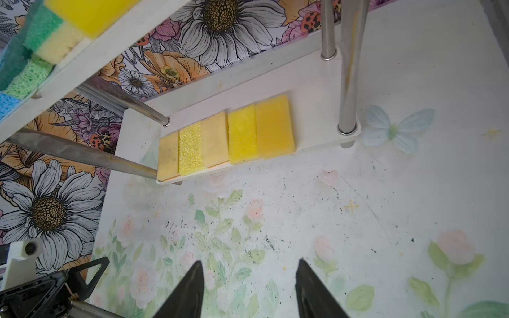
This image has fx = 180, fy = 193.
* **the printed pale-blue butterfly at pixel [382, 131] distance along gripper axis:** 27.9 cm.
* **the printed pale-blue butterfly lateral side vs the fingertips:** Right.
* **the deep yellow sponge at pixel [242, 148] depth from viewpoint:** 37.5 cm.
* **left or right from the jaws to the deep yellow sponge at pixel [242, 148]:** Left.
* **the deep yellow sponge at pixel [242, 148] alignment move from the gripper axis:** Left: 1.8 cm, then down: 4.9 cm.
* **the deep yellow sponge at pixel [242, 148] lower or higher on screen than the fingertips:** Higher.
